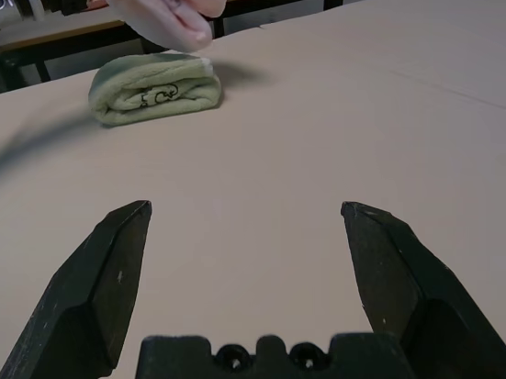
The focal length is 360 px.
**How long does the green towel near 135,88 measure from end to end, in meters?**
approx. 0.173 m

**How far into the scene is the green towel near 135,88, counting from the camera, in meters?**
approx. 0.489 m

